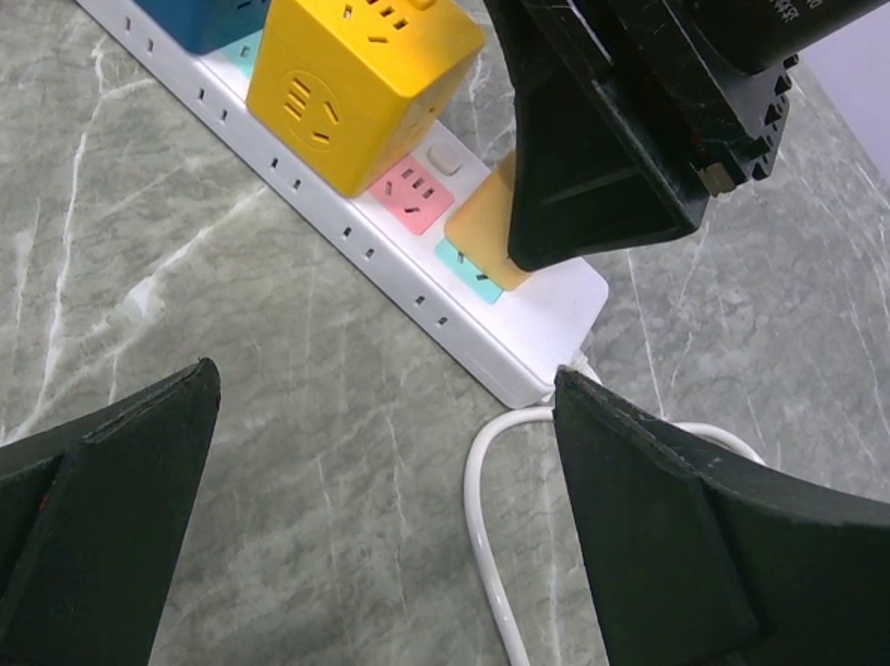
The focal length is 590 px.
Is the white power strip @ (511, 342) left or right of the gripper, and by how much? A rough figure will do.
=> Close to 5 cm right.
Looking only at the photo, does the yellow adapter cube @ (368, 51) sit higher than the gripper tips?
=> Yes.
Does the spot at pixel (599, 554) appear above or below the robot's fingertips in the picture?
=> In the picture, the spot at pixel (599, 554) is below the robot's fingertips.
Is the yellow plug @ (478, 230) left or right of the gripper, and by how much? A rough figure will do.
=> Close to 3 cm right.
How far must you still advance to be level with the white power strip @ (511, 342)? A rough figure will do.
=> 6 cm along the approach axis.
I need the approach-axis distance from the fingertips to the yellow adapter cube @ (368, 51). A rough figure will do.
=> About 10 cm.
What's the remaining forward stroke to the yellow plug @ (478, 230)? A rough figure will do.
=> Estimated 10 cm.
